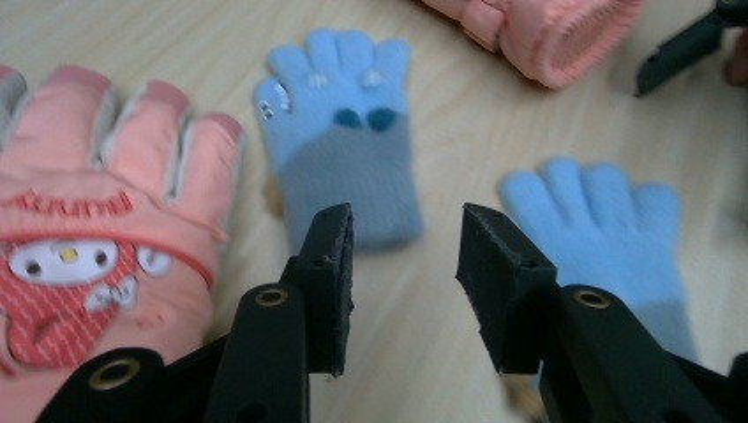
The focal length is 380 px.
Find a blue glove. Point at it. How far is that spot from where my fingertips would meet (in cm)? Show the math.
Where the fingertips would meet: at (406, 237), depth ≈ 11.4 cm
Blue glove: at (344, 133), depth ≈ 17.4 cm
Forward = object depth - fingertip depth = 17.4 - 11.4 = 6.0 cm
Right of the fingertips ≈ -2.3 cm
Down from the fingertips ≈ -4.3 cm
Total distance = √(forward² + right² + down²) = √(6.0² + (-2.3)² + (-4.3)²) = 7.7 cm
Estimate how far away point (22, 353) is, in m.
0.107
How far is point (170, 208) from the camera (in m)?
0.140
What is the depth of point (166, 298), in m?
0.125
